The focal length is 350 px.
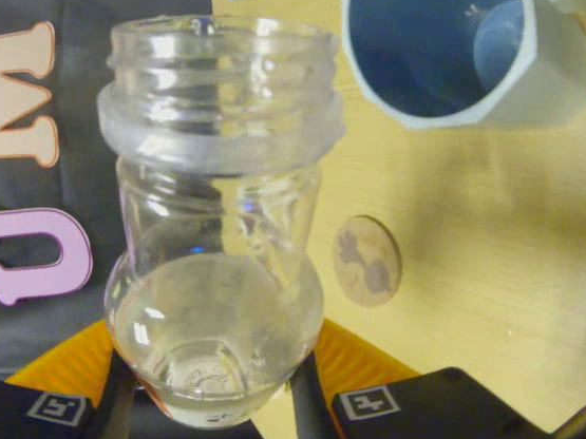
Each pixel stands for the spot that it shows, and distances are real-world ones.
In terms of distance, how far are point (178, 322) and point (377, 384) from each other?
0.209ft

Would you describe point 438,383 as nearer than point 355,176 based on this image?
Yes

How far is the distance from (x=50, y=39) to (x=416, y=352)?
0.83 m

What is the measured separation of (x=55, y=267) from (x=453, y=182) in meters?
0.79

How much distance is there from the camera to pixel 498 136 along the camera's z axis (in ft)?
0.57

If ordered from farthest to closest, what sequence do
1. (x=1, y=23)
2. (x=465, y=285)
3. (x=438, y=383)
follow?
1. (x=1, y=23)
2. (x=465, y=285)
3. (x=438, y=383)

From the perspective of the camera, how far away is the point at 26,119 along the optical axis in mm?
518

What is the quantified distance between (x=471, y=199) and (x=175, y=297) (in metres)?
0.19

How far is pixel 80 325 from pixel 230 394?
33.09 inches

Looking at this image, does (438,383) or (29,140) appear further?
(29,140)

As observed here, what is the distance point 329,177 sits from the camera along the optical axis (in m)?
0.34

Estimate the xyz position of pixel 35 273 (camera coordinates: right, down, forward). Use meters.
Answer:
(-0.576, 0.169, 0.629)

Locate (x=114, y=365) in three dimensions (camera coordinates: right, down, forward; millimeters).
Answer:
(-54, 57, 93)

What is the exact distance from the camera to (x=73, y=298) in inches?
27.05

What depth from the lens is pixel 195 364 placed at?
9.1 centimetres

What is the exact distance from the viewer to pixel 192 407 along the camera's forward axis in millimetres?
103

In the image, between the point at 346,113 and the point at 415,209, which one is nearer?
the point at 415,209

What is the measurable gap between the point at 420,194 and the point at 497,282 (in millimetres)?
94

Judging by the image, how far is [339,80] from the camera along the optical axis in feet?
0.94

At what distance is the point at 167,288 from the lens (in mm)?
85

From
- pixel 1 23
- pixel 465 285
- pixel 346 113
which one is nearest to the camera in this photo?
pixel 465 285

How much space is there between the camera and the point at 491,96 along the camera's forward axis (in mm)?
82

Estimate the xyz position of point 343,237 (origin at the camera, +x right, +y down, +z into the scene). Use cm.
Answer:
(4.9, 2.1, 33.3)
